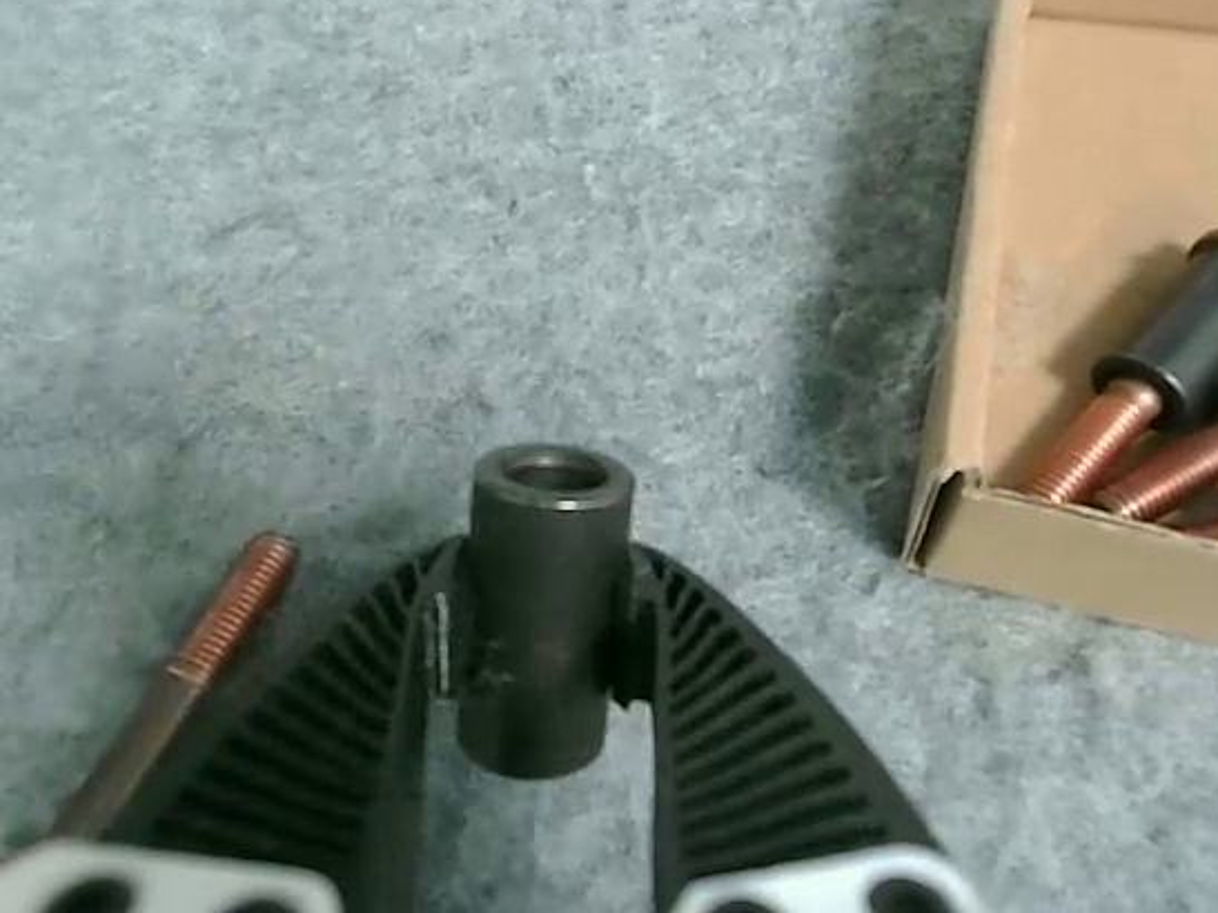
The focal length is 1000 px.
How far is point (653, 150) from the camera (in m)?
0.227
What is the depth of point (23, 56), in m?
0.266
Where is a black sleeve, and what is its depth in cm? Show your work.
Position in the image: (551, 593)
Edge pixels: (509, 775), (565, 446)
Size in pixels = sqrt((565 - 509)^2 + (775 - 446)^2) = 334 px
Physical size ≈ 4.1 cm
Depth = focal length * physical size / size in pixels = 1000 * 4.1 / 334 = 12.3 cm
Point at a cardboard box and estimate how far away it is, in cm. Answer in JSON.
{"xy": [1127, 134], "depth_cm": 21.3}
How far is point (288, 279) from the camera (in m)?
0.217
